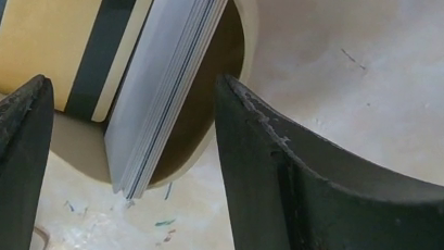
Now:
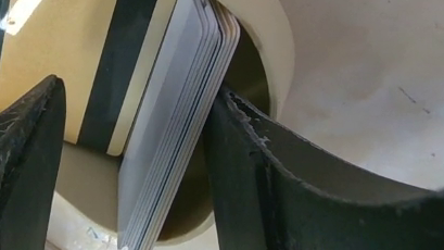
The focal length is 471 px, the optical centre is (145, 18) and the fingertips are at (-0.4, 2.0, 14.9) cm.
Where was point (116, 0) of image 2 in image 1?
out of view
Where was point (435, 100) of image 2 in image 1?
[369, 58]
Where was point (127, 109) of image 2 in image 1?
[114, 75]
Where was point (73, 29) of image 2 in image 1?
[69, 1]
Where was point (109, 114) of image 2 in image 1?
[96, 81]
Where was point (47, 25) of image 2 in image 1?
out of view
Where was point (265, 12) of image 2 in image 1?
out of view
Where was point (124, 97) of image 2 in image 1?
[111, 63]
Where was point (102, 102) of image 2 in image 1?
[90, 71]
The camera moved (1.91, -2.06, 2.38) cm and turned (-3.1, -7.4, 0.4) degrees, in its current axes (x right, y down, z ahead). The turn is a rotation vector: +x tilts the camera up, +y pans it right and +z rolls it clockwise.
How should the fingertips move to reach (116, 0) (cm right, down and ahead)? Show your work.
In image 1: out of view, so can't triangulate
Depth by eye ≈ 15.5 cm
Right of the camera = (x - centre x) × depth / focal length = (116 - 145) × 15.5 / 471 = -1.0 cm
Down from the camera = (y - centre y) × depth / focal length = (0 - 18) × 15.5 / 471 = -0.6 cm
Offset = (right, down, depth) - fingertips = (-1.0, -0.6, 15.5) - (-0.4, 2.0, 14.9) = (-0.6, -2.6, 0.6) cm
Between the fingers? no
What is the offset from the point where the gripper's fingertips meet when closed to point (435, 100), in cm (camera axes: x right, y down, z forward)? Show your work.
In image 1: (369, 58)
Lens distortion: small
With the camera's turn undone = (369, 58) rotated by (3.1, 7.4, -0.4) degrees = (448, 33)
Disparity in y = 33 - 100 = -67 px
Pixels from centre = 33 - 18 = 15 px
Depth = (focal length × move down - pixels from centre × move ahead) / disparity = (471 × (-2.06) - 15 × 2.38) / (-67) = (-970.26 - 35.7) / (-67) = -1005.96 / (-67) = 15.0 cm
Right of the camera = (x - centre x) × depth / focal length = (435 - 145) × 15.0 / 471 = 9.2 cm
Down from the camera = (y - centre y) × depth / focal length = (100 - 18) × 15.0 / 471 = 2.6 cm
Offset = (right, down, depth) - fingertips = (9.2, 2.6, 15.0) - (-0.4, 2.0, 14.9) = (9.6, 0.6, 0.1) cm
Between the fingers? no
